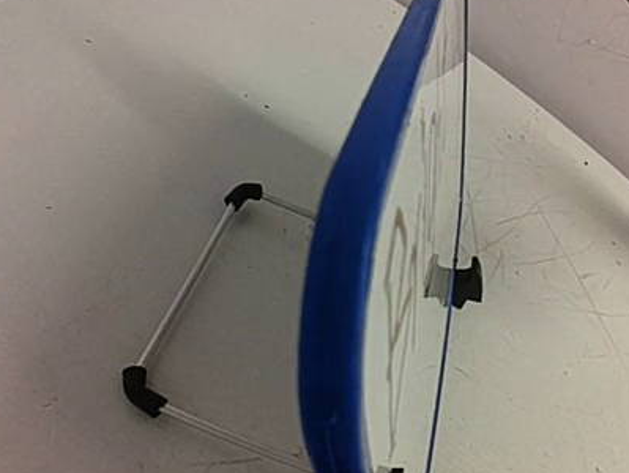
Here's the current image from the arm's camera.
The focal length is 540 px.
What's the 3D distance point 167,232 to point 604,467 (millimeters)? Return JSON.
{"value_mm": 320}
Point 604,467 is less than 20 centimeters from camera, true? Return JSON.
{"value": false}
